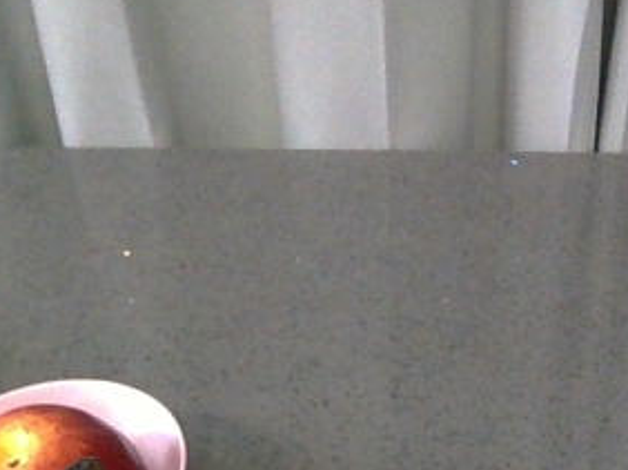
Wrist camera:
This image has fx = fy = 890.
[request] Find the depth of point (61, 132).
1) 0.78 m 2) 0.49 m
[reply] 1
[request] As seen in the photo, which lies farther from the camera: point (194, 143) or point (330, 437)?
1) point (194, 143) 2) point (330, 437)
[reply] 1
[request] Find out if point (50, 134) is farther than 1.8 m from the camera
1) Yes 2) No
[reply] 2
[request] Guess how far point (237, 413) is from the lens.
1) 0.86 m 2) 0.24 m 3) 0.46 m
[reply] 3
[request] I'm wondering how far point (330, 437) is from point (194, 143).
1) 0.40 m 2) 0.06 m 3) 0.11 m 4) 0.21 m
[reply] 1
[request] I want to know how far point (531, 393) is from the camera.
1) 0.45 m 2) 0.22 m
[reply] 1
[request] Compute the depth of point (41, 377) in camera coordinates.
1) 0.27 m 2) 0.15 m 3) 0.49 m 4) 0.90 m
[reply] 3
